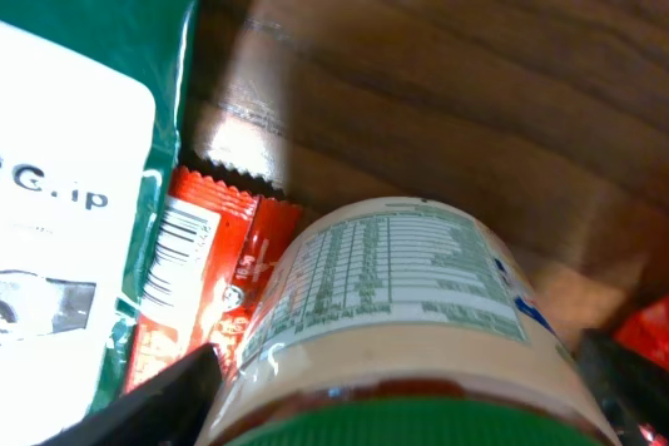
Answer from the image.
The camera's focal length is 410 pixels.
**Question:** Which direction, left or right, aligns the end effector with the mint-green packet?
**Answer:** left

**Question:** Estimate how much forward motion is left before the fingertips come level with the mint-green packet. (in mm)
**Answer:** 7 millimeters

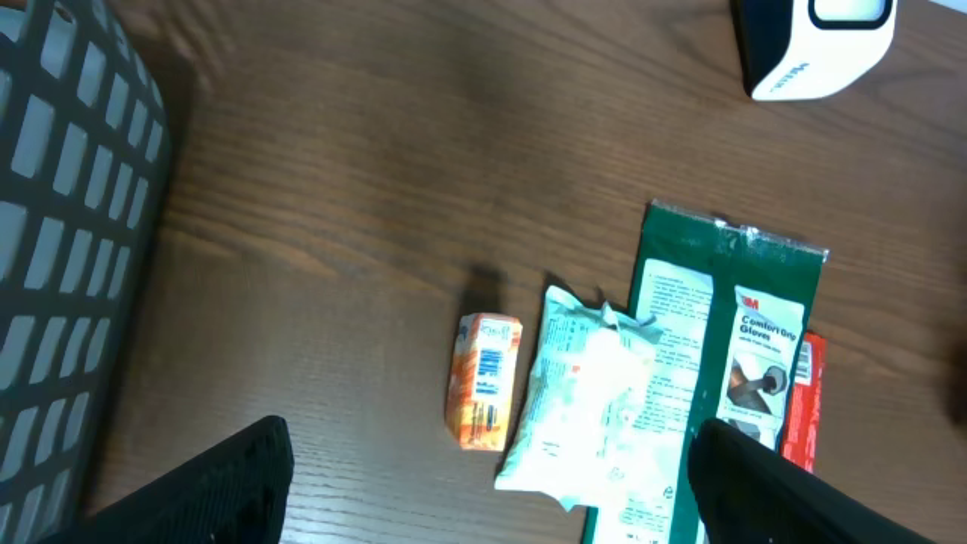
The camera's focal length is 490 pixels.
**Question:** Which direction, left or right, aligns the end effector with the mint-green packet?
**Answer:** right

**Question:** Estimate how much forward motion is left before the fingertips come level with the small orange box located at (488, 337). (in mm)
**Answer:** 160 millimeters

